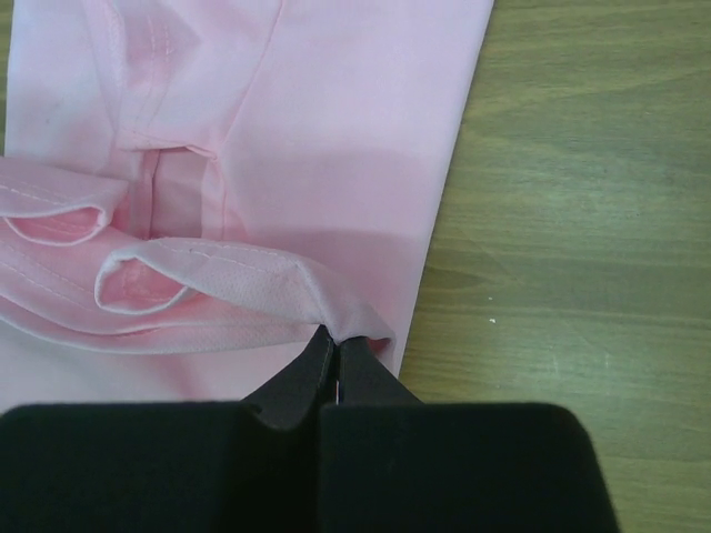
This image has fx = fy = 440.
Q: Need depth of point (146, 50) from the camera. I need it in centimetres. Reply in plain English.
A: Measured from the camera, point (146, 50) is 21.0 centimetres away.
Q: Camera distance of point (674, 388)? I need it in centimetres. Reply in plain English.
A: Point (674, 388) lies at roughly 20.2 centimetres from the camera.
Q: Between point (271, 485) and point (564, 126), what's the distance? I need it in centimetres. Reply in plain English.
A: The distance from point (271, 485) to point (564, 126) is 19.5 centimetres.
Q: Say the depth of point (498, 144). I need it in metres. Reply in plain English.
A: In this image, the depth of point (498, 144) is roughly 0.197 metres.
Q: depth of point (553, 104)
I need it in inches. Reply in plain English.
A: In camera coordinates, point (553, 104) has a depth of 7.5 inches.
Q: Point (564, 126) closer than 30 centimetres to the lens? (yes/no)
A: yes
